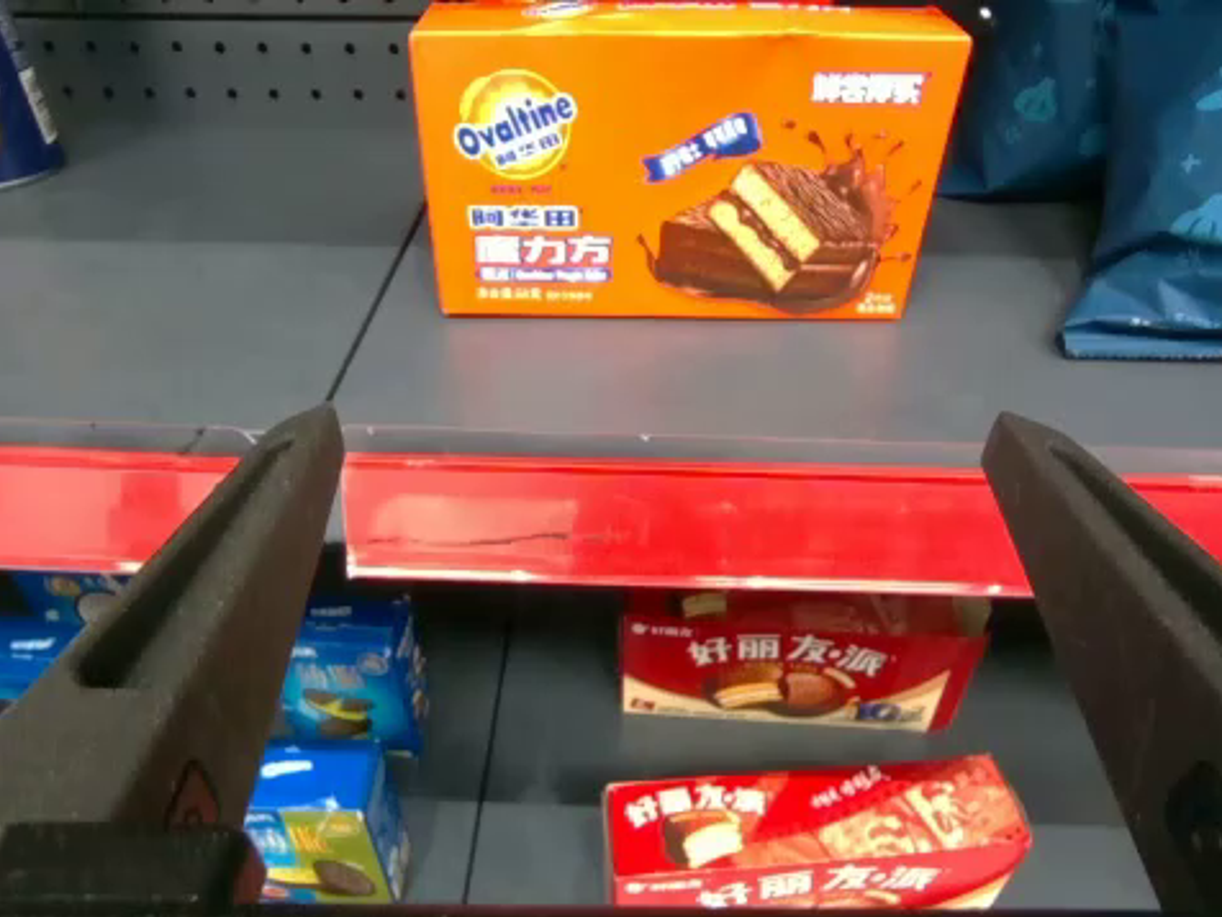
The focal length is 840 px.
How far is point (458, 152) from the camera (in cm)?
28.5
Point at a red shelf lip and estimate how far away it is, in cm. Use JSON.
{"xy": [478, 517], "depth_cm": 27.3}
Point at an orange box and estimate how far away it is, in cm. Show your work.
Location: (684, 150)
Edge pixels: (422, 160), (940, 160)
Size in the image = 940 - 422 = 518 px
Real size ≈ 18.3 cm
Distance from the camera = focal length · real size / size in the image = 840 · 18.3 / 518 = 29.7 cm
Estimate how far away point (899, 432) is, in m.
0.28
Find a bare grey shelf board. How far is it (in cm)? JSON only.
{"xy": [514, 386], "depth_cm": 29.2}
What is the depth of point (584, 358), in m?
0.31
